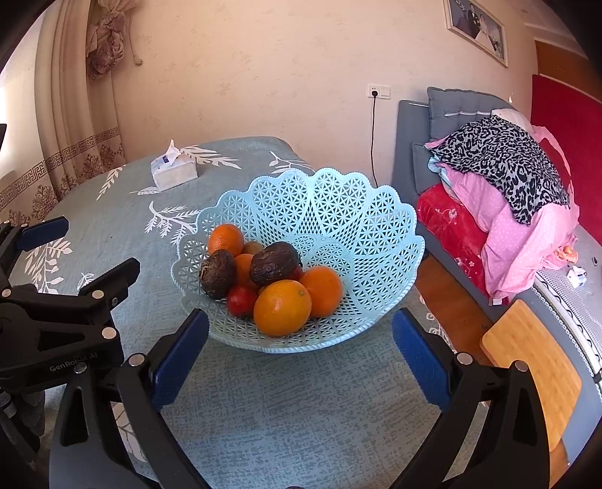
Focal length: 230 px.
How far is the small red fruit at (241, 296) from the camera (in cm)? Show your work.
Actual size ≈ 2.4 cm
Edges: (236, 316), (245, 286)
Size in the image = √((245 - 236)² + (316 - 286)²) = 31 px
Depth = focal length × actual size / size in the image = 230 × 2.4 / 31 = 17.8 cm
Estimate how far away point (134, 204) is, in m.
0.377
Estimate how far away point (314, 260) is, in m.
0.231
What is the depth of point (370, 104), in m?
1.189
